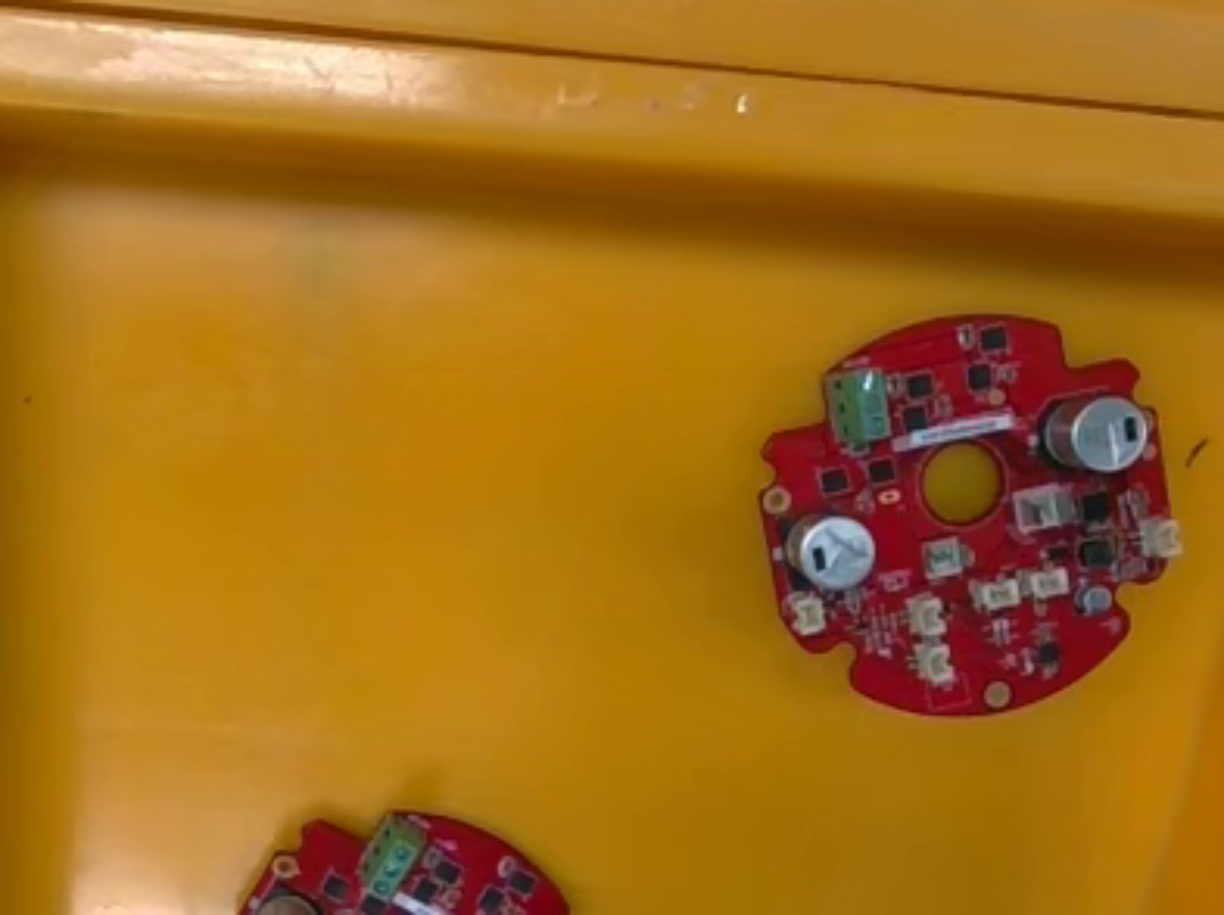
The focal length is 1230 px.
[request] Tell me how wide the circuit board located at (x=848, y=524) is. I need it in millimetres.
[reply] 92
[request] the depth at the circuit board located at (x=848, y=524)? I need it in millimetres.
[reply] 261
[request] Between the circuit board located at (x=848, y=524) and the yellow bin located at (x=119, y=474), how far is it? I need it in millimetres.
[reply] 164
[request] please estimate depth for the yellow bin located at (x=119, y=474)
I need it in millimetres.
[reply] 282
